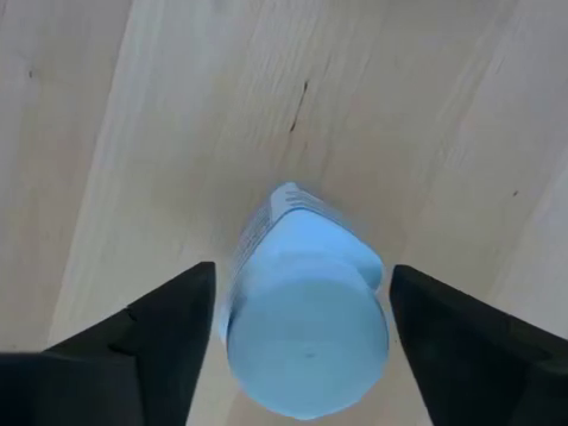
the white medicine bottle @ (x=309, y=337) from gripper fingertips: 22 millimetres
